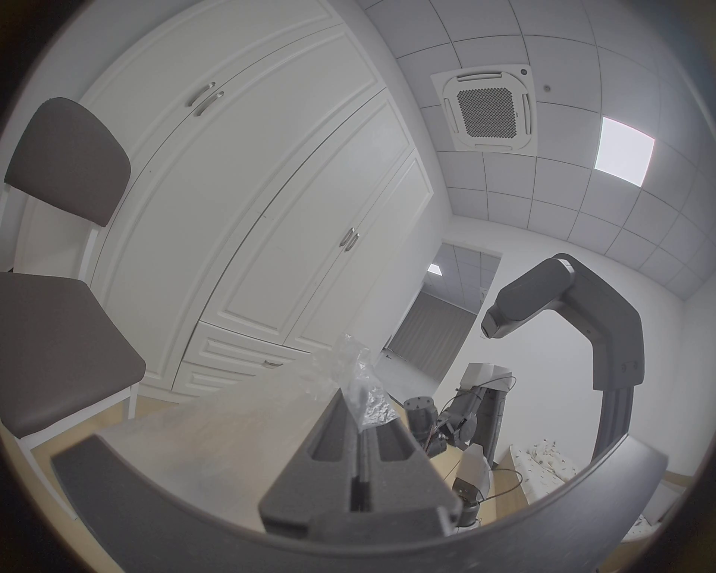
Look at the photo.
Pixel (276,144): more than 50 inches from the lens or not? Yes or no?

no

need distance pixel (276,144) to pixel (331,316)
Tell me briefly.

Straight-line distance, pixel (276,144) to pixel (331,316): 823 millimeters.

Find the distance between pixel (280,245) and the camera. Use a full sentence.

The distance from the camera to pixel (280,245) is 700 millimeters.

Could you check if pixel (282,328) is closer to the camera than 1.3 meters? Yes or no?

yes

